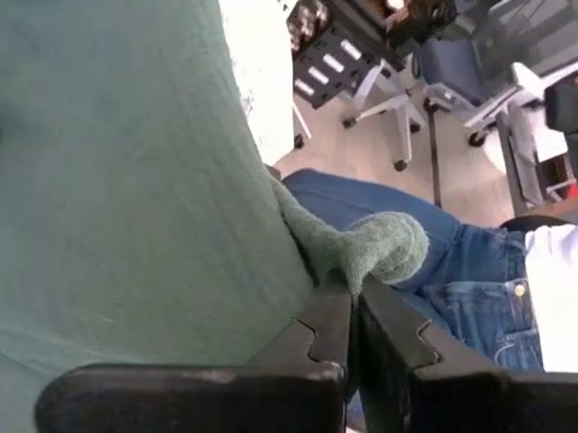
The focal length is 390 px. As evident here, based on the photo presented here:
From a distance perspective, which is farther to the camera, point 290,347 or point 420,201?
point 420,201

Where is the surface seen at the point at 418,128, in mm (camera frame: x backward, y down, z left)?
(-2427, -556, -814)

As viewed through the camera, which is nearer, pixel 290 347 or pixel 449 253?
pixel 290 347

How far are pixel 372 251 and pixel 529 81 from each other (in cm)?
205.5

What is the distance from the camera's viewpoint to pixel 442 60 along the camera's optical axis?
1.671 metres

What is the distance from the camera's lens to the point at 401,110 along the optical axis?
2156 mm

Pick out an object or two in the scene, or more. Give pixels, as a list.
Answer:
- green shirt (376, 245)

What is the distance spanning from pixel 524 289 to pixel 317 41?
56.7cm

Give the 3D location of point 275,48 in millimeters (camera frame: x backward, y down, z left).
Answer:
(-535, -230, 19)

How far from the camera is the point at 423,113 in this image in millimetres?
2570

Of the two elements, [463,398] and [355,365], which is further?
[355,365]

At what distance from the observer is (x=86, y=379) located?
1.41 inches

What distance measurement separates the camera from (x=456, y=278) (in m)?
0.720

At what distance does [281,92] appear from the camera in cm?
52.8

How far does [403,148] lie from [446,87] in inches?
20.82

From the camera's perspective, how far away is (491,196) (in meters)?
2.873

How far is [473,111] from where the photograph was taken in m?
1.853

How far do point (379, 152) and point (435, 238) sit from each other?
57.68 inches
